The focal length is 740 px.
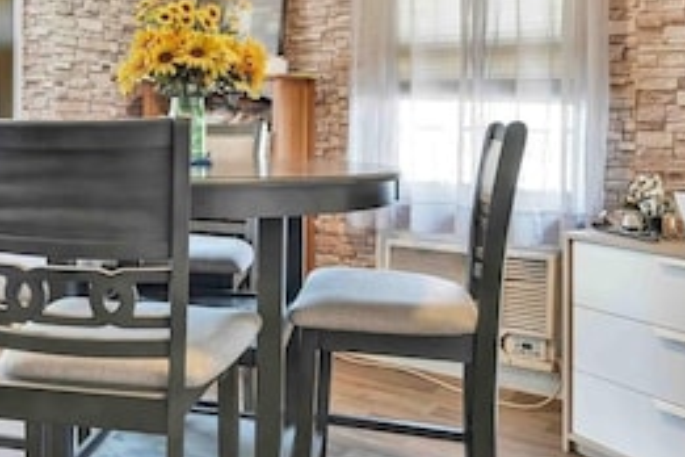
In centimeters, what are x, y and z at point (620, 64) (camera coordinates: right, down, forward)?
(106, -66, 308)

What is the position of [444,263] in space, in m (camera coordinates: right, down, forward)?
(0.43, 0.14, 3.51)

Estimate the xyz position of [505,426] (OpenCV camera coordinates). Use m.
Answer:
(0.56, 0.70, 2.96)

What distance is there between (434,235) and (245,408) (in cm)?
121

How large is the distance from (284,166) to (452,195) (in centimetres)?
130

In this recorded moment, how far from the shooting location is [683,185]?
3004 millimetres

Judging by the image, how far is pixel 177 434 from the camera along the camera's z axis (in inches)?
51.6

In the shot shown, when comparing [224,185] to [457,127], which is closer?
[224,185]

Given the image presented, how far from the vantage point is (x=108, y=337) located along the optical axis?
1.27 metres

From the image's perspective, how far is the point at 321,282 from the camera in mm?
1957

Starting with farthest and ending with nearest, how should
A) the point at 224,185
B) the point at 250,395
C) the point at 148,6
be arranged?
the point at 250,395, the point at 148,6, the point at 224,185

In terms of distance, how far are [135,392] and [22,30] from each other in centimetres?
290

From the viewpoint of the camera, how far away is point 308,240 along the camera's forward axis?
3723mm

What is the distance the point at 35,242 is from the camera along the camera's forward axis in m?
1.21

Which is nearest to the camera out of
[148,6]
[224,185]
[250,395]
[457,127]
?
[224,185]

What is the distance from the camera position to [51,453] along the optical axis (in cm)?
176

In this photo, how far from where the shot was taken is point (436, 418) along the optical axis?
9.68 ft

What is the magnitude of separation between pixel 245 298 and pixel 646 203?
1348 mm

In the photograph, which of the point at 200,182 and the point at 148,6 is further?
the point at 148,6

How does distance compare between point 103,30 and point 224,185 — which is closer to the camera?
point 224,185

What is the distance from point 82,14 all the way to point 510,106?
2.16 metres

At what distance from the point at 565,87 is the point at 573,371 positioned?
42.6 inches

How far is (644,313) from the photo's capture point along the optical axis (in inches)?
97.6
